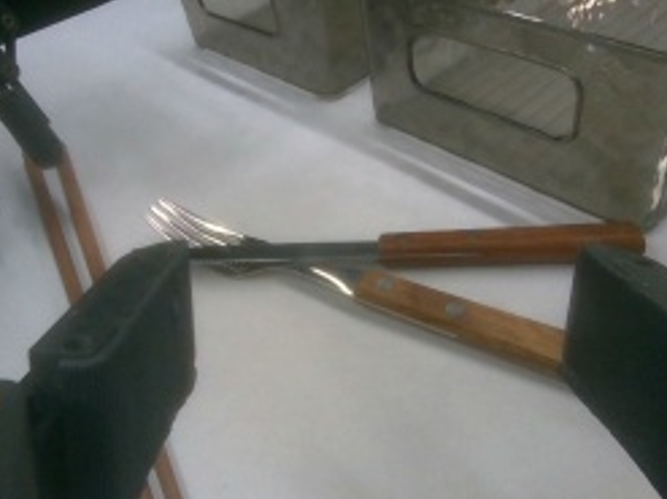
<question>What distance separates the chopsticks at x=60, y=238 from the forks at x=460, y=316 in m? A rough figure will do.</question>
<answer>approximately 0.20 m</answer>
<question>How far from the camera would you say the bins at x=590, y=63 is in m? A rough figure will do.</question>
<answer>approximately 0.20 m</answer>
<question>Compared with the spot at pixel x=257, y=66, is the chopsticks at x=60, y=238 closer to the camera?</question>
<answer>yep</answer>
